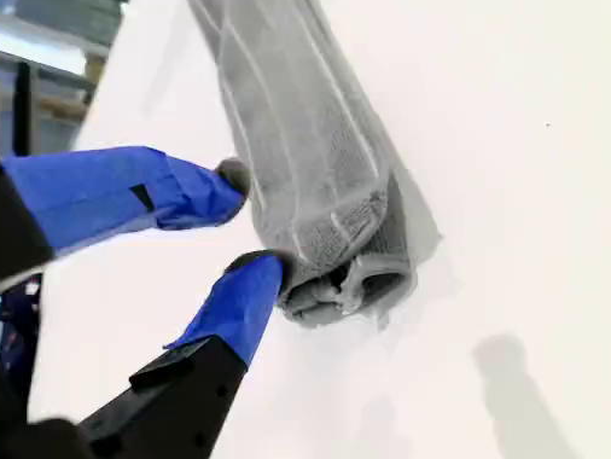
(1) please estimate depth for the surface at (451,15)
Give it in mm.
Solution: 237 mm
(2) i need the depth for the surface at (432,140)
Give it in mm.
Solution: 236 mm
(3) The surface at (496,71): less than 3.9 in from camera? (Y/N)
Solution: N
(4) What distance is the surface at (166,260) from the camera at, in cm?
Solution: 45.1 cm
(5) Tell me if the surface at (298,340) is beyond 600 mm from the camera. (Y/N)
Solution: N
